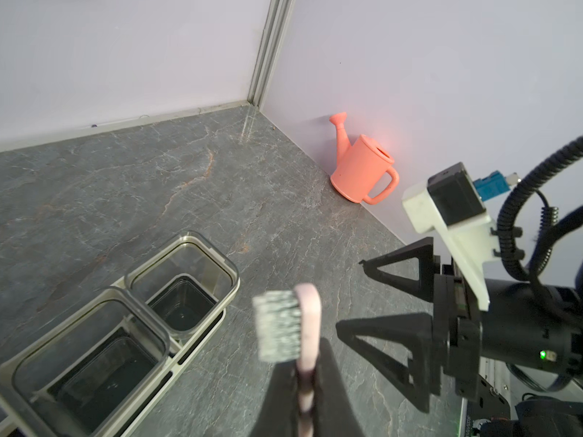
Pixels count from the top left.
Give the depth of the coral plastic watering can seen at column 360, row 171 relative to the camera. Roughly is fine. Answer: roughly 53 cm
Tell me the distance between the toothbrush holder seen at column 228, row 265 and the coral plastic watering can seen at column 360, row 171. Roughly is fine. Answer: roughly 38 cm
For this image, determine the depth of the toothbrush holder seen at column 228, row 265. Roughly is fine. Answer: roughly 26 cm
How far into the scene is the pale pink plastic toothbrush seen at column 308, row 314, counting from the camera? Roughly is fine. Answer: roughly 7 cm
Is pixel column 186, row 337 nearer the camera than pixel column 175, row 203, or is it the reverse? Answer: pixel column 186, row 337
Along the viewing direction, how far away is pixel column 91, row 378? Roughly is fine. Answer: roughly 24 cm
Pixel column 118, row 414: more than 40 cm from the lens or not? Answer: no
